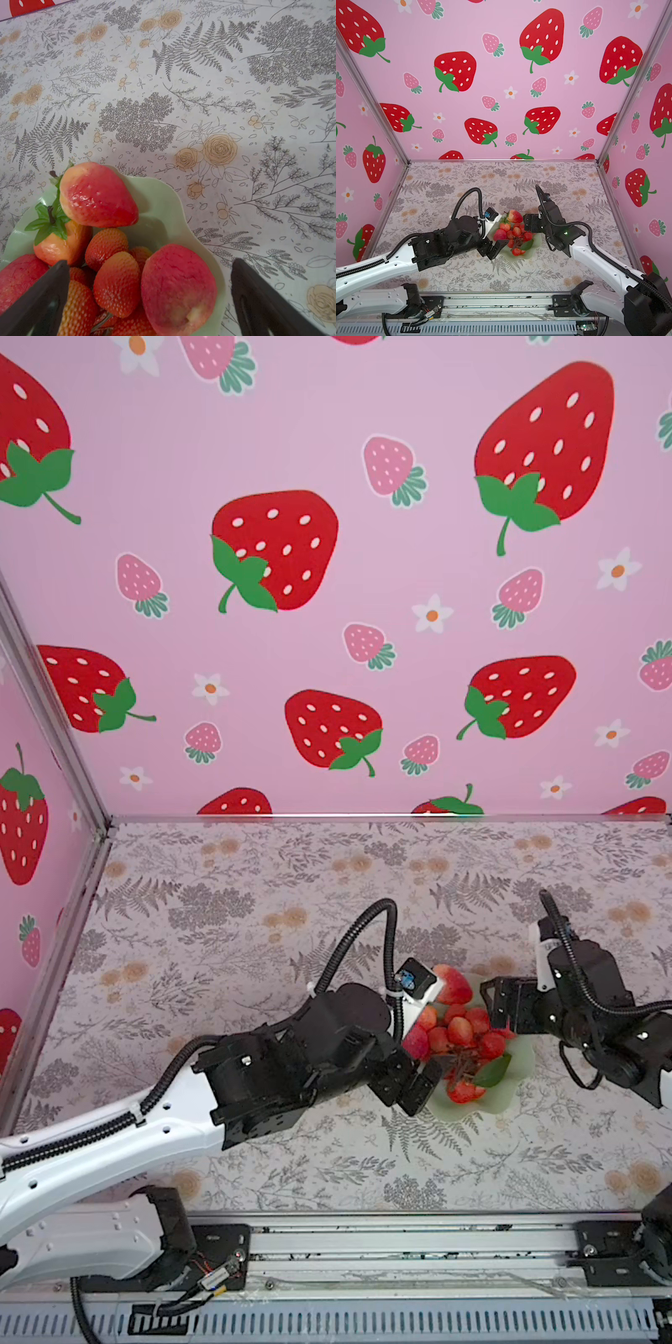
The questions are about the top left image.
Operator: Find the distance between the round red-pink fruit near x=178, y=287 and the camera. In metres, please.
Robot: 0.128 metres
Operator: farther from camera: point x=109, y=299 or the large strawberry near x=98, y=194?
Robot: the large strawberry near x=98, y=194
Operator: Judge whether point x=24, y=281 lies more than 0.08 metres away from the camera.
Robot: yes
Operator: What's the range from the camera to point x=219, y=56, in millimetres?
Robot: 277 millimetres
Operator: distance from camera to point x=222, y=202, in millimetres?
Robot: 220 millimetres
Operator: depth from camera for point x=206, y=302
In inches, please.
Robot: 5.3 inches
